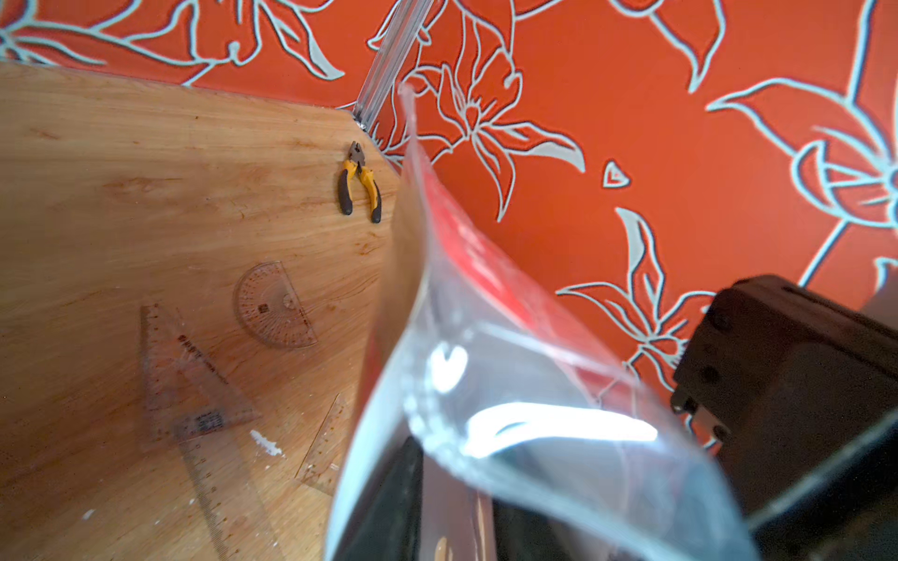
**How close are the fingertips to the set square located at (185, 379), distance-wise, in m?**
0.254

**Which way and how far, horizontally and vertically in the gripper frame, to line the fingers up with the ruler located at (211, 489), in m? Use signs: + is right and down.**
(-0.167, 0.135)

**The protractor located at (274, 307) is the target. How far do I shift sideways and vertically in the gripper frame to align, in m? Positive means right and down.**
(-0.179, 0.083)

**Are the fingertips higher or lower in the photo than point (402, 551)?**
higher

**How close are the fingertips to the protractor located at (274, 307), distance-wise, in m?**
0.282

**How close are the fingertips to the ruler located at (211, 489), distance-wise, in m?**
0.225

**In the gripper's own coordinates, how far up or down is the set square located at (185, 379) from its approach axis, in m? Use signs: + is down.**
0.090

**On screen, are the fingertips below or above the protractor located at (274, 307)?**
below

